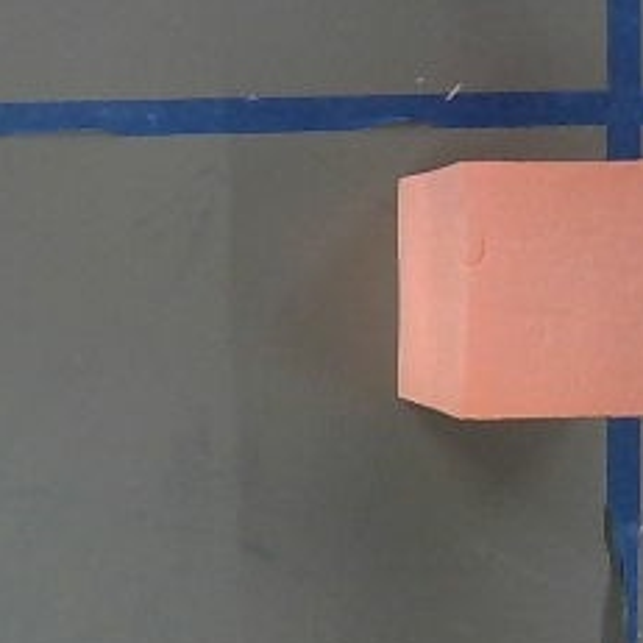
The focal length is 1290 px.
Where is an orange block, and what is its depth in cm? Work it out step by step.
Position in the image: (546, 268)
Edge pixels: (548, 162), (548, 416)
Size in the image = 416 - 162 = 254 px
Physical size ~ 6.0 cm
Distance from the camera = focal length * physical size / size in the image = 1290 * 6.0 / 254 = 30.5 cm
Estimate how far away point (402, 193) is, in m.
0.357
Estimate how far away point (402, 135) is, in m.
0.360
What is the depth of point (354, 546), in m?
0.372
